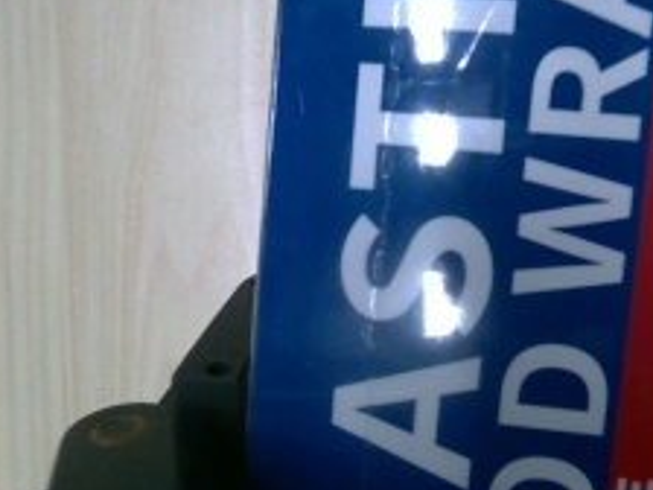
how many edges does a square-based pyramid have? 8 edges
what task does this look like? Probably picking up or moving a package of food wrap.
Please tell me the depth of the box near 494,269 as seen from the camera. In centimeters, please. roughly 6.3 cm
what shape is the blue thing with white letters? looks rectangular, straight-edged
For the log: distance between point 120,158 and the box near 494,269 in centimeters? roughly 17.5 cm
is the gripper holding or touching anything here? The black gripper part looks right up against the blue food wrap package, but a firm grip isn't clear from this view.
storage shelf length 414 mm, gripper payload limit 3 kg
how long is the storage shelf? 414 mm
